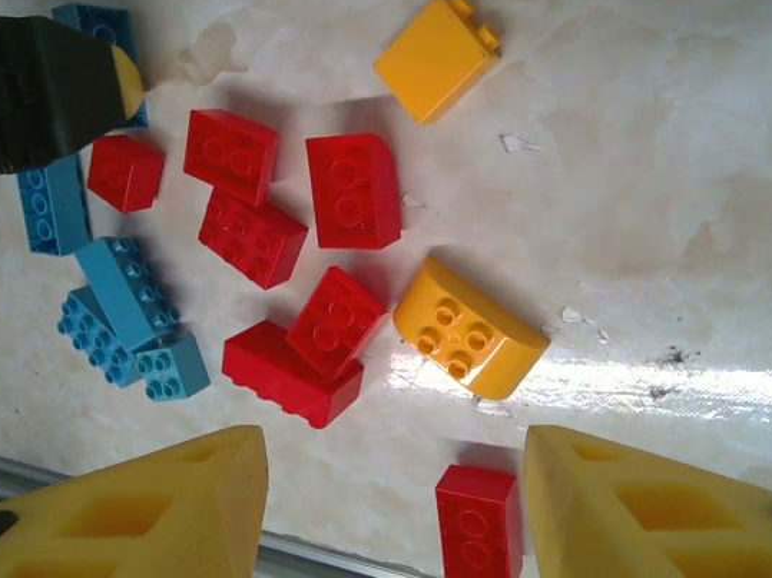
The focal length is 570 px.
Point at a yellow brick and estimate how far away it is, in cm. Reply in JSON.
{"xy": [440, 56], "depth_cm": 21.2}
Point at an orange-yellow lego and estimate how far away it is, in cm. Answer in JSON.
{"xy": [487, 349], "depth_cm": 22.5}
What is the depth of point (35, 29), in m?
0.229
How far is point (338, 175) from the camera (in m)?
0.236
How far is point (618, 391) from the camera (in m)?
0.224
